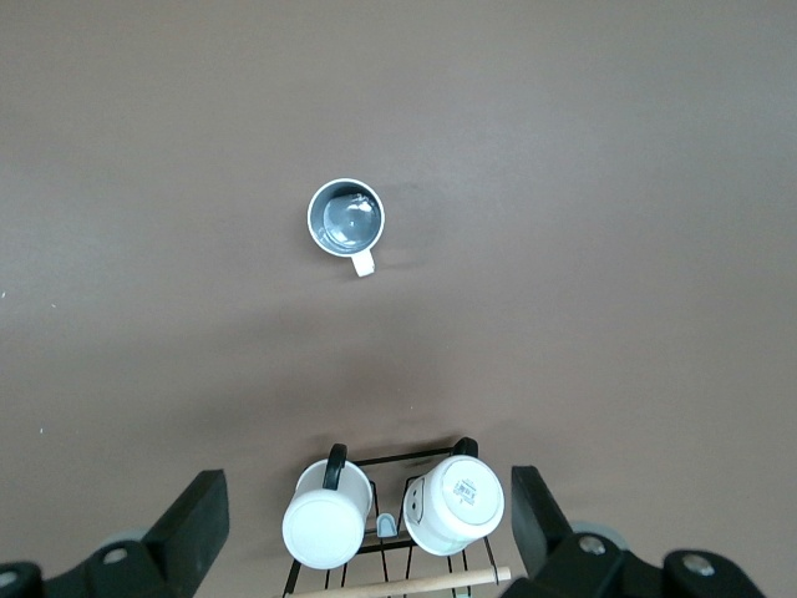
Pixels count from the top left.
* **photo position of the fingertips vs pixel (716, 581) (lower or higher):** higher
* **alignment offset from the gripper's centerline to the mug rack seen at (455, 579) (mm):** 69 to the right and 268 down
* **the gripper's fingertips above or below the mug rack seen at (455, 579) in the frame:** above
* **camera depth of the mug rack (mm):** 499
